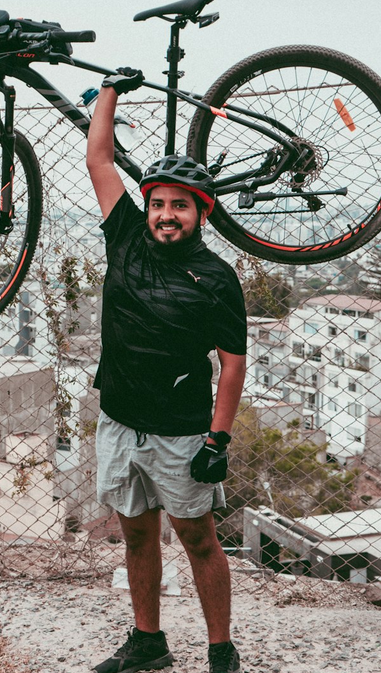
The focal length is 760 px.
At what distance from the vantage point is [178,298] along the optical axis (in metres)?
3.15

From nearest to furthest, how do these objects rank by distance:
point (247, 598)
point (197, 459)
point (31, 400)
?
1. point (197, 459)
2. point (247, 598)
3. point (31, 400)

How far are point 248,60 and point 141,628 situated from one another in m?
2.71

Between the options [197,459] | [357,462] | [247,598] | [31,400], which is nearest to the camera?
[197,459]

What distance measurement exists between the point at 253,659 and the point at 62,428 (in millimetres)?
1875

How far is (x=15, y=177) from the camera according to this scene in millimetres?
3710

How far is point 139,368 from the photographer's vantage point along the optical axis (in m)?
3.18

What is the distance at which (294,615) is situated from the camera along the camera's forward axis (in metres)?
4.26

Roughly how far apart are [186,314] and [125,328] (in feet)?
0.88

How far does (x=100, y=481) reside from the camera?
3312mm

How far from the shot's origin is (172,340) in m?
3.15

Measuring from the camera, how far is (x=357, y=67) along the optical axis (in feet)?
11.3

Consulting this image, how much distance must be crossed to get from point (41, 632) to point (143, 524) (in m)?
1.05

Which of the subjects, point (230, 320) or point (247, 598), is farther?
point (247, 598)

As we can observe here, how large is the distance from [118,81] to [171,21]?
15.8 inches

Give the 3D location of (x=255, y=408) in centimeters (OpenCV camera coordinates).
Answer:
(44, 49, 521)

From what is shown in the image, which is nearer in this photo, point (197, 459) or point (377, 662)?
point (197, 459)

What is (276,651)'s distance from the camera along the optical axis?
3793 mm

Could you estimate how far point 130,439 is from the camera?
3.25m

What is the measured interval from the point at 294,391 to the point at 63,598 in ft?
6.18

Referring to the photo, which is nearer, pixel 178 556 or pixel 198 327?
pixel 198 327

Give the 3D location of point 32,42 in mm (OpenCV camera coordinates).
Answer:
(-696, -1295, 3314)

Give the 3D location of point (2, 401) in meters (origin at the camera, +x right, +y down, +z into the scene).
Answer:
(-1.31, 0.45, 5.19)
